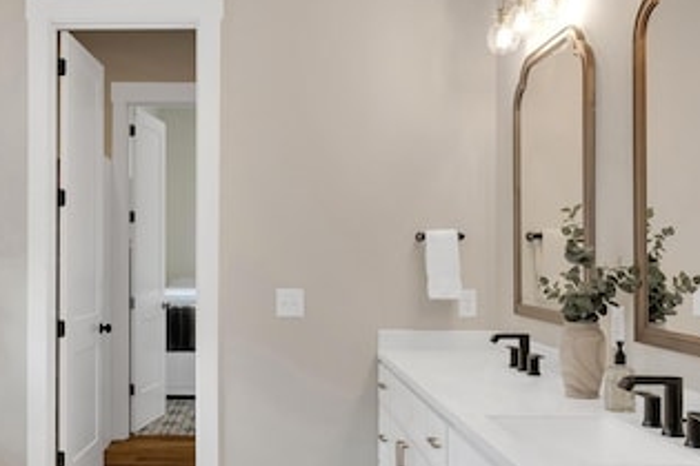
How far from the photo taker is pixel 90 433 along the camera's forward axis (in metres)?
3.49

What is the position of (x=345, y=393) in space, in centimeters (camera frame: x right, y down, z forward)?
(-3, 69, 317)

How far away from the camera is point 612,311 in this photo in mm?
2225

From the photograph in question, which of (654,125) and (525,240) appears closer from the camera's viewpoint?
(654,125)

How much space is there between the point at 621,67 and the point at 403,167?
113 cm

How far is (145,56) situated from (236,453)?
7.97ft

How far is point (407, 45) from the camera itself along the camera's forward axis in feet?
10.6

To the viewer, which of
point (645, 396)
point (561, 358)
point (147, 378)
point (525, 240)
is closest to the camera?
point (645, 396)

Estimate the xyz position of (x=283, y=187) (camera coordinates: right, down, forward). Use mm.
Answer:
(-293, -192, 3146)

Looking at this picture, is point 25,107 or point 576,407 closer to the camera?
point 576,407

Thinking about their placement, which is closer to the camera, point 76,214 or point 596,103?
point 596,103

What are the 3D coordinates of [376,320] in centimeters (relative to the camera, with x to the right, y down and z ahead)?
(10, 38, 319)

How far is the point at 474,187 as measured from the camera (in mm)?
3267

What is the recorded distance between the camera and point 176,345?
587 centimetres

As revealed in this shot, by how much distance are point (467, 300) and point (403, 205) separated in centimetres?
49

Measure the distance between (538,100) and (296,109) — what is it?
3.16ft

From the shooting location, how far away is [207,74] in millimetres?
3092

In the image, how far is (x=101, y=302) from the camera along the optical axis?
3.76 metres

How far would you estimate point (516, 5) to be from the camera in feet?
9.31

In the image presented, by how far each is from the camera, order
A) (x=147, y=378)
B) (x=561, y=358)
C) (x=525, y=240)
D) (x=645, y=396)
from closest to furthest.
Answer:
(x=645, y=396) < (x=561, y=358) < (x=525, y=240) < (x=147, y=378)

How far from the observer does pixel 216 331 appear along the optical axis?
10.1 feet

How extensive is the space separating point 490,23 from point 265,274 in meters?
1.43

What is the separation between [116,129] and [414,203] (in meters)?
2.03
